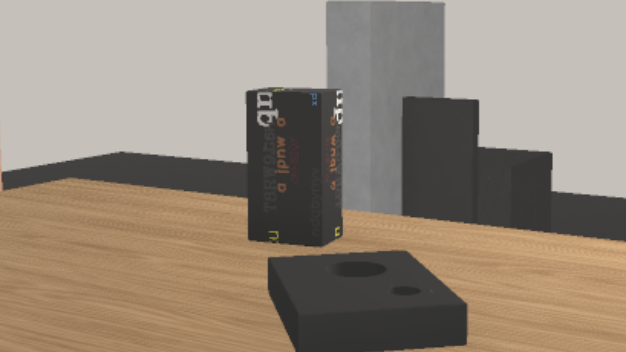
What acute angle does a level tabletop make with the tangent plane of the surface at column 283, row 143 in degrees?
90°
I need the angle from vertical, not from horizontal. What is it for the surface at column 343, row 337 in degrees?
0°
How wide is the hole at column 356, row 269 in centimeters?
2.9 cm
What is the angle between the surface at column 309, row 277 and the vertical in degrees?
90°
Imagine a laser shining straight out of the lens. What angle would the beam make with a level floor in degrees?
9°
